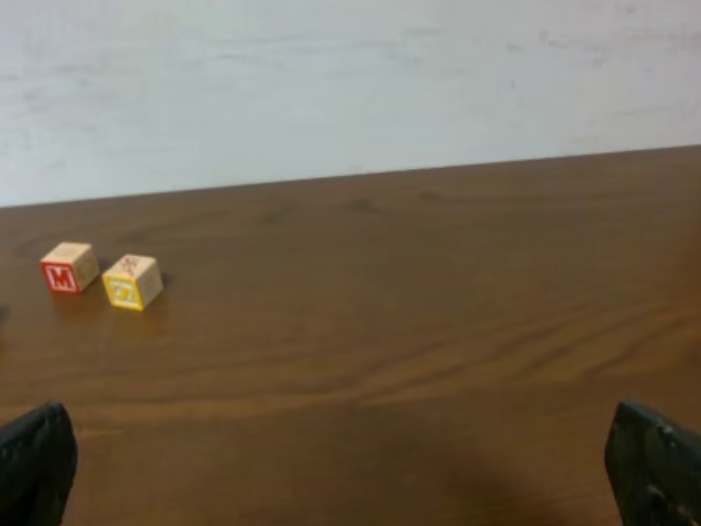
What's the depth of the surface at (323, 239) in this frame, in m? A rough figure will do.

About 0.49 metres.

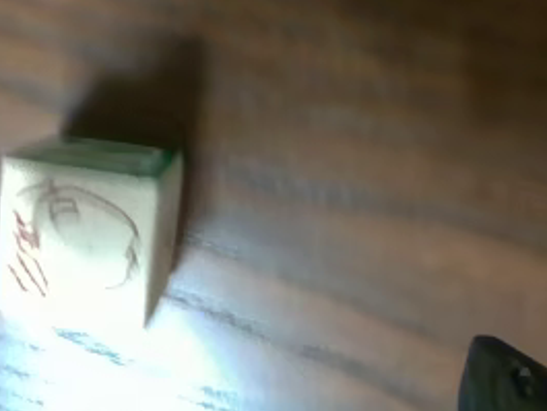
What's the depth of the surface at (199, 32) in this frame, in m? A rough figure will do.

About 0.14 metres.

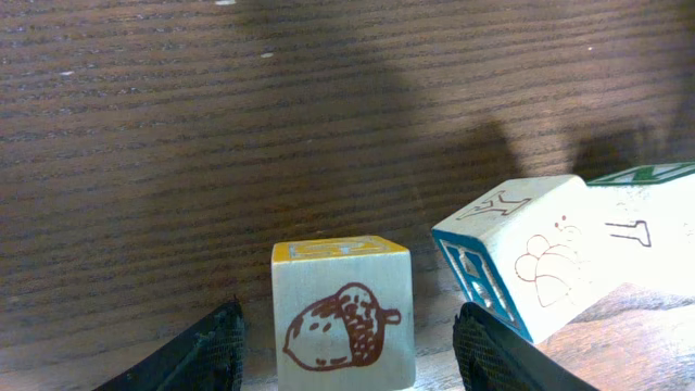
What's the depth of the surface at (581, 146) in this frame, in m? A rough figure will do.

About 0.12 metres.

